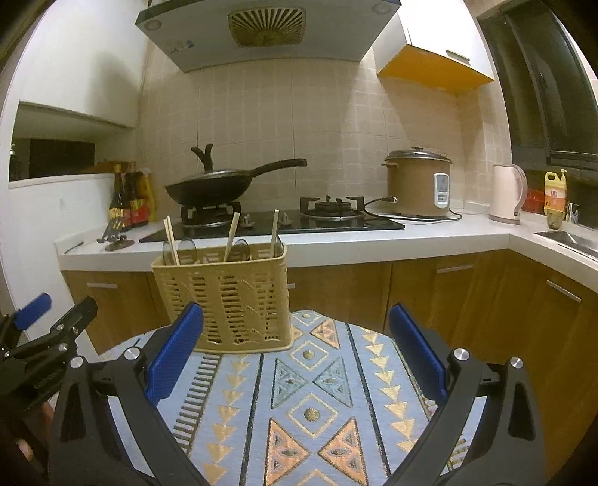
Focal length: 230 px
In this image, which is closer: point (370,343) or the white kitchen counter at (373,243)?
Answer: Point (370,343).
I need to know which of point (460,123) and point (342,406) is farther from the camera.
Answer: Point (460,123).
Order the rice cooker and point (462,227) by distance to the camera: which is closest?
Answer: Point (462,227).
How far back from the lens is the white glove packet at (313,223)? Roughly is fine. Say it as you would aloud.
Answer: No white glove packet in view.
